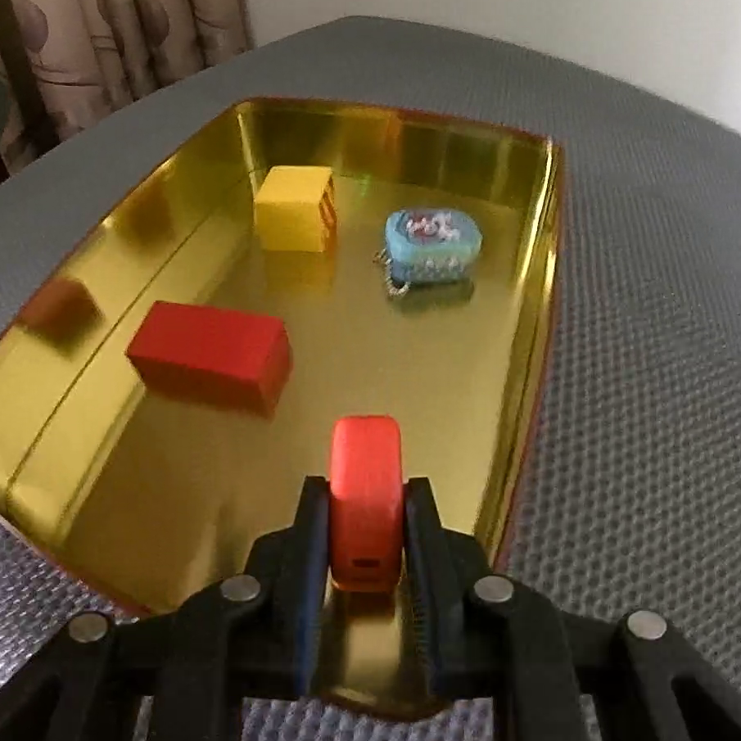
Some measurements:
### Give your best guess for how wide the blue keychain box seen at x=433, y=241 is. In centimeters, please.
4.6 centimeters.

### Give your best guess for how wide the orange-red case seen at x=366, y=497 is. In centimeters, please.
1.6 centimeters.

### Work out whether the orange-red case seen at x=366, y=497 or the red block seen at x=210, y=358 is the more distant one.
The red block.

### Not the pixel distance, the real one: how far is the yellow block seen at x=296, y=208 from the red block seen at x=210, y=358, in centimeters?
8.7 centimeters.

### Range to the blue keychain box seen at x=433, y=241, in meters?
0.220 meters.

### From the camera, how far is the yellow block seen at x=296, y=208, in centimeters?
23.4 centimeters.

